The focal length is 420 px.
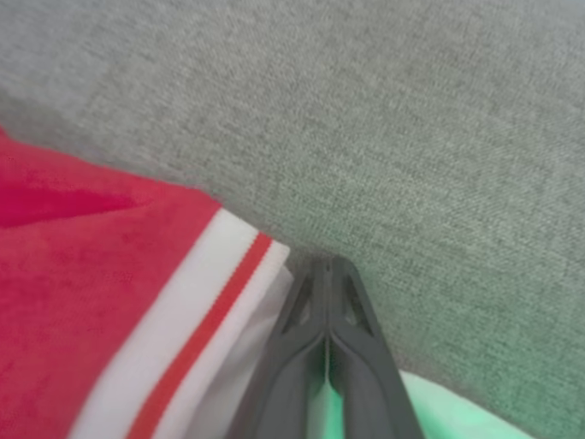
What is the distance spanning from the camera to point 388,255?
0.094 metres

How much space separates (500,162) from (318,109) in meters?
0.047

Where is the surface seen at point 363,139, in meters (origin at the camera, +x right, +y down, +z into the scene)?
(0.017, -0.019, 0.099)

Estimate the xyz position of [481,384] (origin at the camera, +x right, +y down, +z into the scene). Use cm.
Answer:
(4.0, 3.5, 8.9)

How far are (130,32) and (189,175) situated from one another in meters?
0.037

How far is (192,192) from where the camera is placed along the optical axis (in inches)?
3.41

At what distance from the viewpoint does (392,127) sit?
10.1 centimetres

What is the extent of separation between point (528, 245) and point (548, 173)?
0.79 inches

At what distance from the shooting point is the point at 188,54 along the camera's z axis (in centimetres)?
9.6

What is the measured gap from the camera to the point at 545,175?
0.100m

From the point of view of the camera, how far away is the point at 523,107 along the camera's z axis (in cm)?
10.4

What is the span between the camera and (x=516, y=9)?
11.1 cm

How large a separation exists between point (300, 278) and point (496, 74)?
75 mm

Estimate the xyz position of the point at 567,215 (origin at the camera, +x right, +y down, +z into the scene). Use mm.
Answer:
(67, -1, 98)

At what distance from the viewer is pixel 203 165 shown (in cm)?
9.1

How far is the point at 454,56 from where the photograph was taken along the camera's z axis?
0.106m

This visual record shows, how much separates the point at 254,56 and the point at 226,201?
0.118 ft

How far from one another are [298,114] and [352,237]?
31mm
